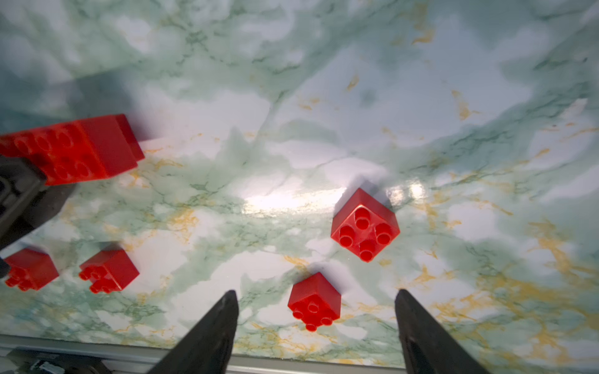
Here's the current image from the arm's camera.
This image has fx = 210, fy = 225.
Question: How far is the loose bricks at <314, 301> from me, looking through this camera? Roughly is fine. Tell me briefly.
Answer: About 6 in.

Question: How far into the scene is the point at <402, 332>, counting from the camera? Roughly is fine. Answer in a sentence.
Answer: It's about 3 in away.

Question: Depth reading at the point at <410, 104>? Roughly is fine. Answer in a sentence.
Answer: I'd estimate 4 in.

